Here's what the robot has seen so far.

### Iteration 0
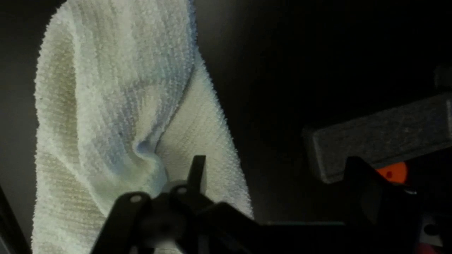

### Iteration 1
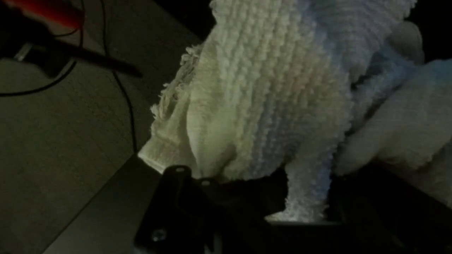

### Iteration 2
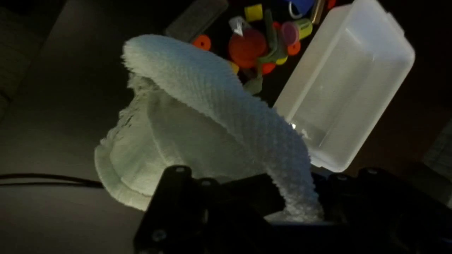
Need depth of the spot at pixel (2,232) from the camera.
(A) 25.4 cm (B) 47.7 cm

B

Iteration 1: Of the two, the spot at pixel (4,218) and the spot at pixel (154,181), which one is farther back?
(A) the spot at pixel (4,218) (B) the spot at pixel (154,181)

A

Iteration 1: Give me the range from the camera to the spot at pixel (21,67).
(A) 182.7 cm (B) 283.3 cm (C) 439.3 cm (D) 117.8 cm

D

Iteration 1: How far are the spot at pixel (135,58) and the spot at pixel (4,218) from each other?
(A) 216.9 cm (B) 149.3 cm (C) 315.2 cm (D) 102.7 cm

D

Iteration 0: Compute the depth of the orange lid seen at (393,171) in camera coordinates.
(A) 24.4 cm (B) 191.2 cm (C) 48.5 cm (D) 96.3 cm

A

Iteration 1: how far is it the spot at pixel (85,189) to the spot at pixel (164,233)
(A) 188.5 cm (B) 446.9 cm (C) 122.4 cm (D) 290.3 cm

C

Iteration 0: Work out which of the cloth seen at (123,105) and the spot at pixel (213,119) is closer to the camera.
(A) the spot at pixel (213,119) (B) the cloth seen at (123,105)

B

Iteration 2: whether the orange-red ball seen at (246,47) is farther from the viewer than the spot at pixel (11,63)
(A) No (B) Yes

A

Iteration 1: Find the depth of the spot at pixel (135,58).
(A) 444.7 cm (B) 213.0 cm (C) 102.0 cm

C

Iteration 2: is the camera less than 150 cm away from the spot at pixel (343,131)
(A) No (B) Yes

B

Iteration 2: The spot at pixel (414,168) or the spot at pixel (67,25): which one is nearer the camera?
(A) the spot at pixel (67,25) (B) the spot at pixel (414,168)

A

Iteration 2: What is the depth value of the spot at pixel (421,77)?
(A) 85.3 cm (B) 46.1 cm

A

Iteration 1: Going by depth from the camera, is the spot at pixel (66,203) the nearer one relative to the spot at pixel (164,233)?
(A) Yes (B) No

B

